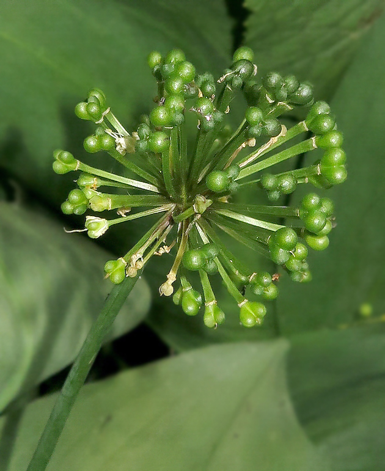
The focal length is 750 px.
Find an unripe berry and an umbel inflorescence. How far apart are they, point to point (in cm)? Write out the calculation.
Unripe berry: pixel (334, 174), depth ≈ 11.1 cm
Umbel inflorescence: pixel (212, 181), depth ≈ 10.8 cm
Gap across the image ≈ 1.8 cm
Depth gap = 11.1 - 10.8 = 0.3 cm
Total distance = √(gap across the image² + depth gap²) = √(1.8² + 0.3²) = 1.8 cm
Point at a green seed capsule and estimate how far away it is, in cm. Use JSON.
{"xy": [329, 140], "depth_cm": 11.3}
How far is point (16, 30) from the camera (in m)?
0.141
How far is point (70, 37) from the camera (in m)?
0.142
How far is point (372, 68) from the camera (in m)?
0.142
